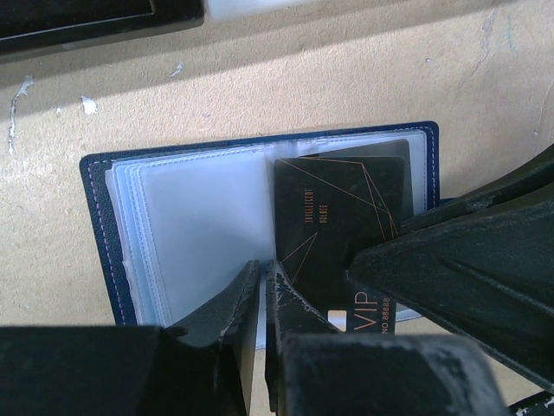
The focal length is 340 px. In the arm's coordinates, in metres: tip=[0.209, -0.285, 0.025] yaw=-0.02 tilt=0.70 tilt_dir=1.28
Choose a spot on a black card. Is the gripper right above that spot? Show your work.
Black card: at (338, 204)
Spot straight below the gripper: (257, 259)
Gap right in the image ~ 0.033 m
Gap up in the image ~ 0.028 m
Image right, in the arm's axes = (cos(yaw), sin(yaw)) = (cos(-0.02), sin(-0.02)) = (1.000, -0.020)
Image up, in the arm's axes = (-sin(yaw), cos(yaw)) = (0.020, 1.000)
Move = gap right * image right + gap up * image up = 0.033 * (1.000, -0.020) + 0.028 * (0.020, 1.000) = (0.034, 0.027) m
Goal = tip + move = (0.209, -0.285) + (0.034, 0.027) = (0.243, -0.258) m
Distance to move = sqrt(0.034**2 + 0.027**2) = 0.043 m
Lined up (within 0.02 m)? 0.043 >= 0.02, so no
